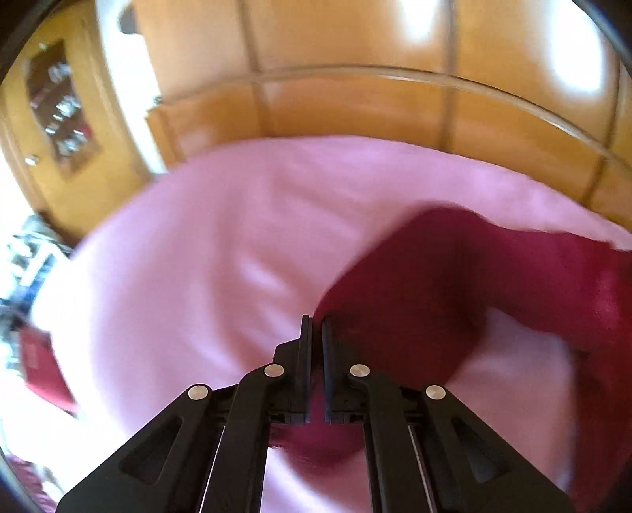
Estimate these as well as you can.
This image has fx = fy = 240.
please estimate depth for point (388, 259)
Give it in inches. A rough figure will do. 6 inches
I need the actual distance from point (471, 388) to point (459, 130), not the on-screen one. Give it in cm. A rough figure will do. 39 centimeters
